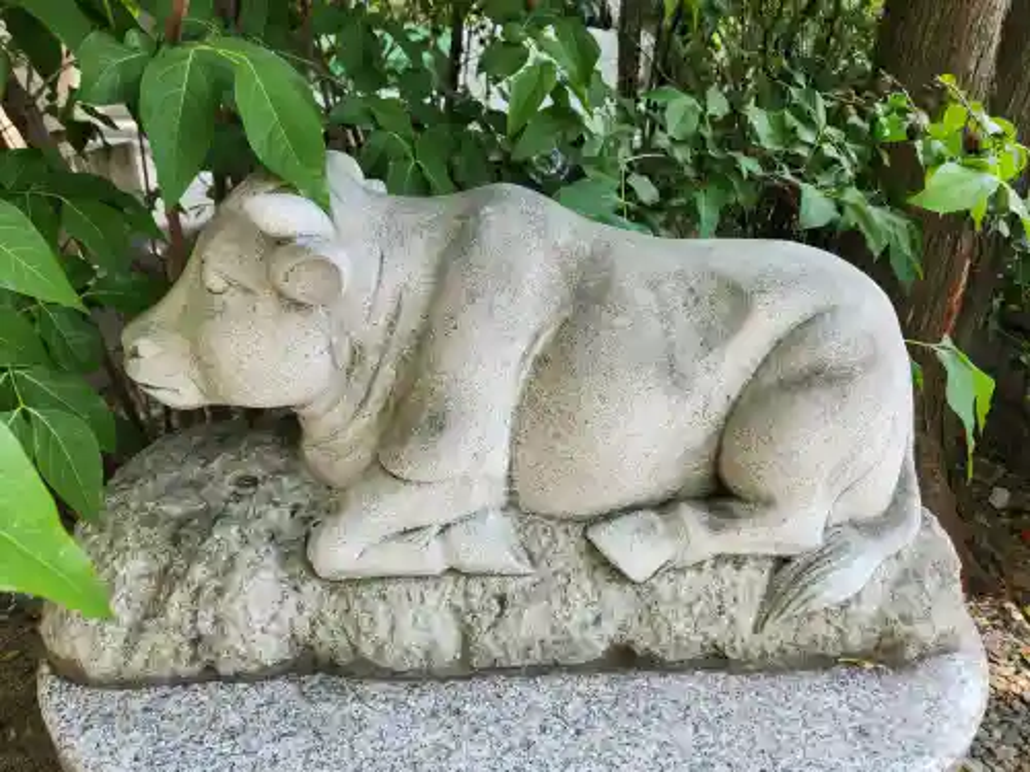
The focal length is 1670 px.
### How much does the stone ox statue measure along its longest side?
0.78 m.

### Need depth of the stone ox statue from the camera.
1.69 m.

